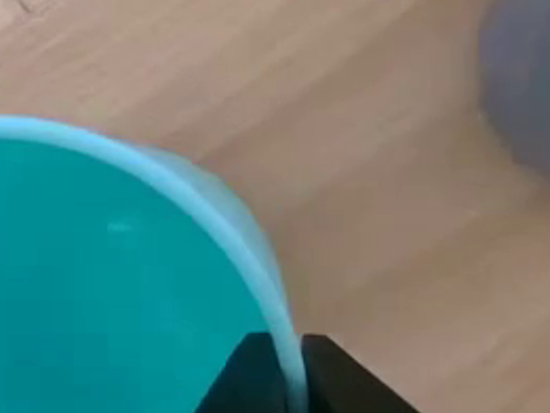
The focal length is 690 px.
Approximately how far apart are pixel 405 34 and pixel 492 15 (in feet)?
0.073

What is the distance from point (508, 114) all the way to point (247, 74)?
6.9 cm

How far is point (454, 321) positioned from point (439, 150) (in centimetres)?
4.8

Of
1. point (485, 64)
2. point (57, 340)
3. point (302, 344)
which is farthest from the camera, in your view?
point (485, 64)

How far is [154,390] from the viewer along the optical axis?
0.150 meters

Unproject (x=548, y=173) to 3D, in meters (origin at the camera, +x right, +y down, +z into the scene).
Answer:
(0.072, -0.008, 0.185)

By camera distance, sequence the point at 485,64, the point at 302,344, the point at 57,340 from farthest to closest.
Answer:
1. the point at 485,64
2. the point at 57,340
3. the point at 302,344

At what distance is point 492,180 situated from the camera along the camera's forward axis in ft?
0.629

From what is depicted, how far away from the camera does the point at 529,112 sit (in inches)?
6.14

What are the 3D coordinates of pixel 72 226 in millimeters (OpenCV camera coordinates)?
(-43, 4, 143)

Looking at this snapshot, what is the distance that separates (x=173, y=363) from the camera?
15.2 centimetres

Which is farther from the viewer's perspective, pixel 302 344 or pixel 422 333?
pixel 422 333

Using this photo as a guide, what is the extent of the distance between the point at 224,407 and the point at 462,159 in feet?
0.436

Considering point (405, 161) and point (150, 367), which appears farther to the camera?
point (405, 161)

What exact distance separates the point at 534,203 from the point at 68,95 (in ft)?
0.437

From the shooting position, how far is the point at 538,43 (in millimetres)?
131

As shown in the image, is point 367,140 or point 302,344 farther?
point 367,140

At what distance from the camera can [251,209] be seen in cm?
19.4

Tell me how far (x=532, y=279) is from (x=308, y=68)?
85 millimetres

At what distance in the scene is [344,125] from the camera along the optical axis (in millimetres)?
192

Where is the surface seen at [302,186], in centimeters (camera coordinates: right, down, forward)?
(0.7, -0.5, 19.3)

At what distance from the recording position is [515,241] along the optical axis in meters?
0.192

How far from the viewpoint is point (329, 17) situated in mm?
191
